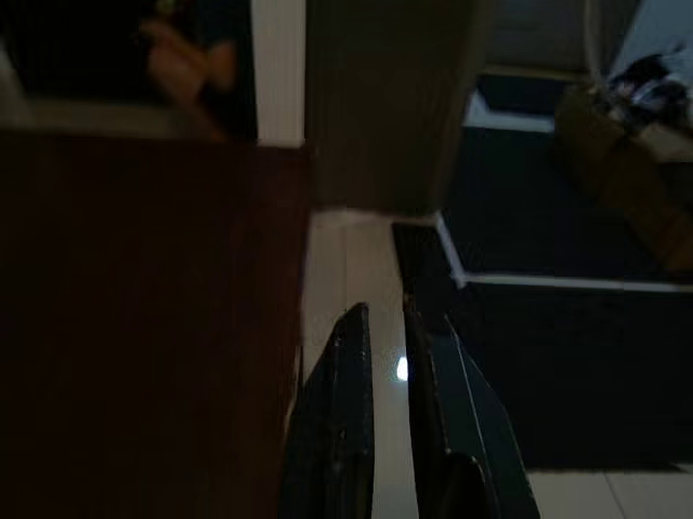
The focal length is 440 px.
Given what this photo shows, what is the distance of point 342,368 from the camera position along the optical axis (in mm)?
79

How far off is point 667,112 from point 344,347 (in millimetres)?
1765

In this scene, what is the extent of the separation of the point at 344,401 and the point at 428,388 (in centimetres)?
1.5

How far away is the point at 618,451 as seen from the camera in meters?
0.906

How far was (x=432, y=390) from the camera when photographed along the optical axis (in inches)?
3.01

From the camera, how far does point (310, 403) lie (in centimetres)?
7.5

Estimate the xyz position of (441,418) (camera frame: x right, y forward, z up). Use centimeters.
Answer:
(1.4, 7.1, -2.6)

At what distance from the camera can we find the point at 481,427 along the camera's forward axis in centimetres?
6.9

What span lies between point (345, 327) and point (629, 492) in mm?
1020

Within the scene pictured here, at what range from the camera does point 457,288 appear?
1.231 m

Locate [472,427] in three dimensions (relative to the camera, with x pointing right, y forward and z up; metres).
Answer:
(0.019, 0.069, -0.027)

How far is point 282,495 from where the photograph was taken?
0.066 meters

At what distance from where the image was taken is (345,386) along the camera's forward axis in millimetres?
75

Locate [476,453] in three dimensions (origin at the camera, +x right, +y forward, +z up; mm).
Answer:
(19, 66, -29)

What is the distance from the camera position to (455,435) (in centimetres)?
6.8
